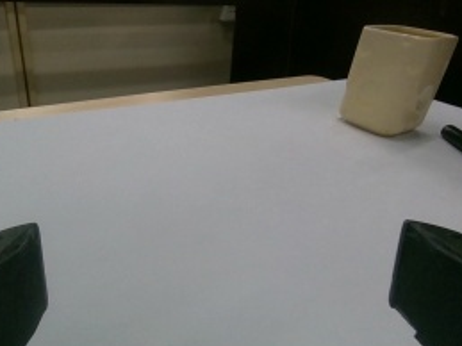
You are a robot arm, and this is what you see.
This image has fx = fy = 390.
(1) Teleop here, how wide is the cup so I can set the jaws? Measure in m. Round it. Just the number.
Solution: 0.10
